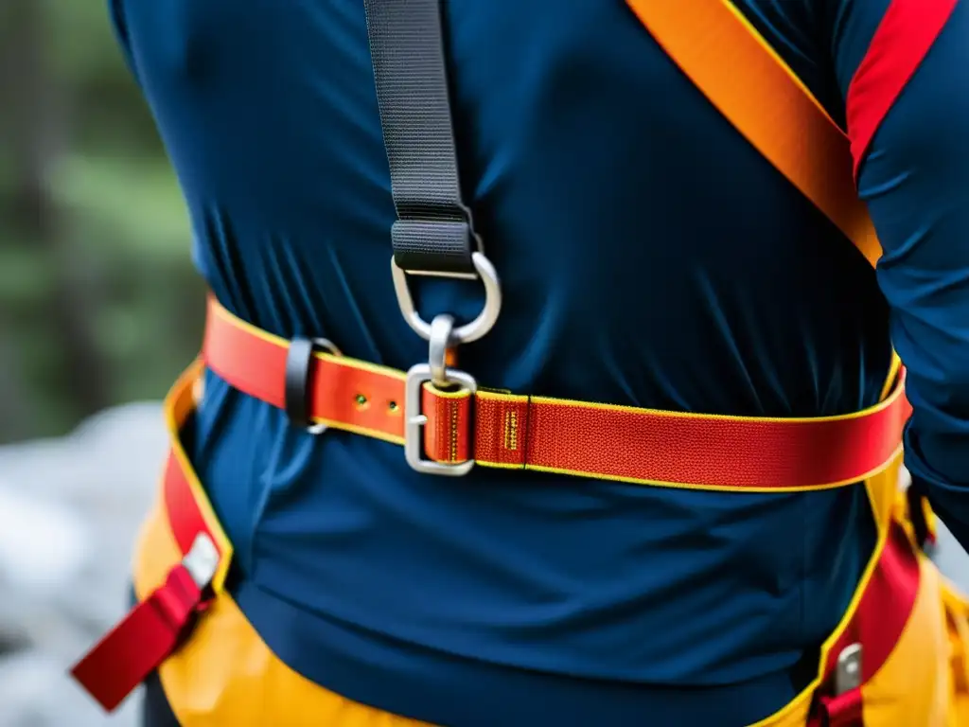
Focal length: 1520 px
Who's closer to the camera, the red fabric tab near (138,641) or the silver carabiner? The silver carabiner is nearer the lens.
For this image, is the metal buckle near (414,398) less than 200 cm away from the camera? (yes/no) yes
Straight-line distance, the silver carabiner near (466,328) to the belt keeper loop near (303,381)? A rough figure will do. About 10 cm, straight-line.
quick q: the belt keeper loop under 130 cm from the cam? (yes/no) yes
distance camera the surface at (250,545)
A rough figure will do. I'd estimate 79 cm.
how far away is the surface at (250,545) from the surface at (425,466)
A rough figure will do. Looks like 13 cm.
